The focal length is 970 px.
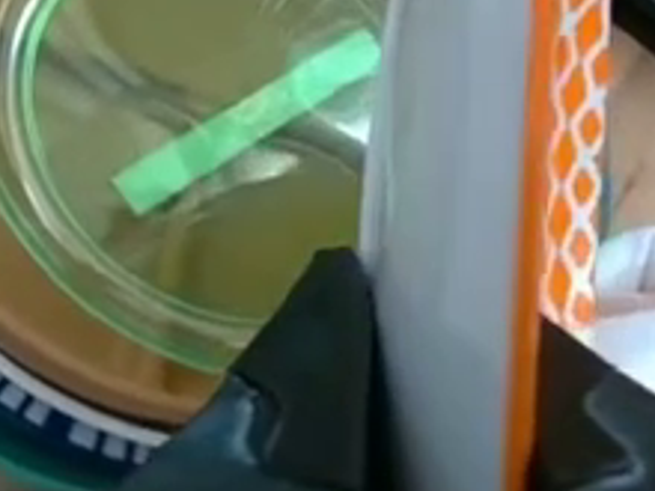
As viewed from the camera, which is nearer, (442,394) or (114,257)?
(442,394)

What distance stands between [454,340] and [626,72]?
0.33m

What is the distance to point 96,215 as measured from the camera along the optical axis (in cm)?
24.2

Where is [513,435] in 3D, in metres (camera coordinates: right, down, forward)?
(0.013, 0.013, 0.068)

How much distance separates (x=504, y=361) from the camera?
7.6 cm

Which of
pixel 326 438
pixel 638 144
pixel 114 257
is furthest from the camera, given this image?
pixel 638 144

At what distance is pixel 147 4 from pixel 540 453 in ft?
0.75

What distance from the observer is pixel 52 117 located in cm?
24.7

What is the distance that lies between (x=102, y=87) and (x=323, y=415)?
204 mm

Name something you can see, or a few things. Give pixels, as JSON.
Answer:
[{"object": "green glass dish", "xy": [197, 117]}]

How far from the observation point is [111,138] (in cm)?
25.2

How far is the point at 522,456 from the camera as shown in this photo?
0.220ft

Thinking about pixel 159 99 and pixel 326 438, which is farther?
pixel 159 99

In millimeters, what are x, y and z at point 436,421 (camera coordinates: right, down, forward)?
(9, 14, 79)

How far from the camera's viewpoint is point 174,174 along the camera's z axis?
0.25 meters

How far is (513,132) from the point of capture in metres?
0.08

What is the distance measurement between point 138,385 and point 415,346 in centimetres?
14.7

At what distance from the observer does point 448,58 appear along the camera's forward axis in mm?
86
